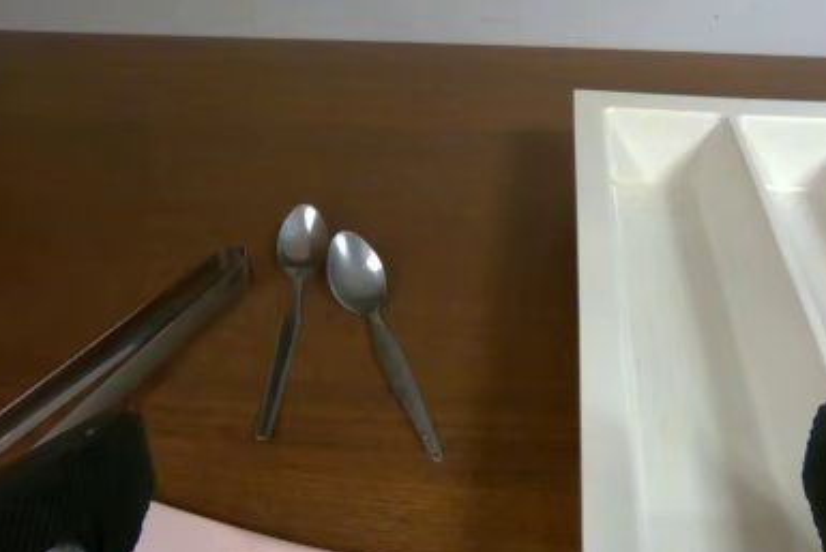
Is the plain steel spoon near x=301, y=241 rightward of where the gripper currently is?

Nope

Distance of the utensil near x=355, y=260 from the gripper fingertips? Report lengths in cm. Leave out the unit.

26.0

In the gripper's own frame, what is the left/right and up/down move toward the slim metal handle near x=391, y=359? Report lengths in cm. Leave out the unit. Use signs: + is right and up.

[-4.2, -13.7]

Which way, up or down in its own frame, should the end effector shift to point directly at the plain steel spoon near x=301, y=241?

down

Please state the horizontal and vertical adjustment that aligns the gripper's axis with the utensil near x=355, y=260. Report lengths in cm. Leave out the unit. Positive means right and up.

[-6.4, -10.9]

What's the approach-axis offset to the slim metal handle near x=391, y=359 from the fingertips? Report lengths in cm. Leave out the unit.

18.5

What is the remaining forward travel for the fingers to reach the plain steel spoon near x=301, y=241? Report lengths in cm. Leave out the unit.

25.6

